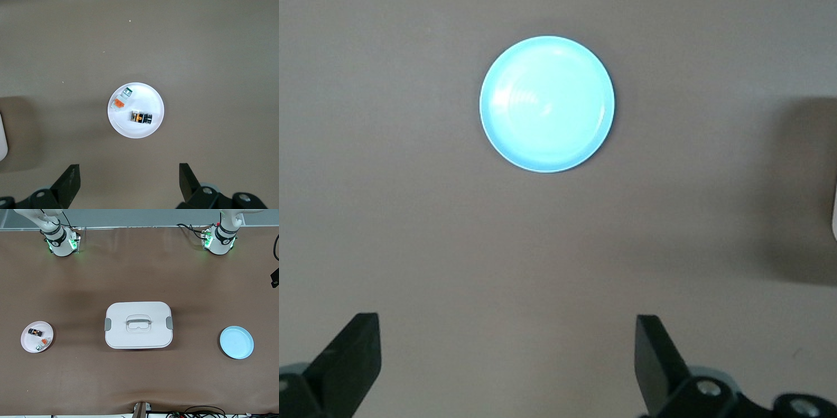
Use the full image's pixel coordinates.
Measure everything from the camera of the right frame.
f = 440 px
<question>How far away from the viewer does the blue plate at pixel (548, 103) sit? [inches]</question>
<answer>24.0 in</answer>
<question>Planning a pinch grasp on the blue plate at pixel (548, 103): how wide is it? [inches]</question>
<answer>7.4 in</answer>
